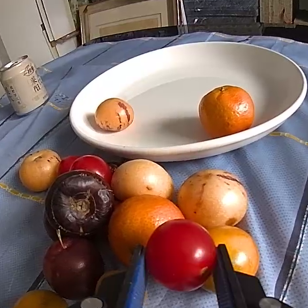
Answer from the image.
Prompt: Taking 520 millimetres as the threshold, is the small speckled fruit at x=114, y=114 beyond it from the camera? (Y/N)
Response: N

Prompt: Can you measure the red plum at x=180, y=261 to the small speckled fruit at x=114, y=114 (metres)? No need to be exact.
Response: 0.20 metres

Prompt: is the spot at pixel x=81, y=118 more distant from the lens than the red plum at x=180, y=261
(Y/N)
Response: Y

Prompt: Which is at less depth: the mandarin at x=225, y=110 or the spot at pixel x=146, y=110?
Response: the mandarin at x=225, y=110

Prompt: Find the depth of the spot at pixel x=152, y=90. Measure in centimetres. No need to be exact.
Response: 36 centimetres

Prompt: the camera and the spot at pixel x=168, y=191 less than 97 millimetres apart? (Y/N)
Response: N

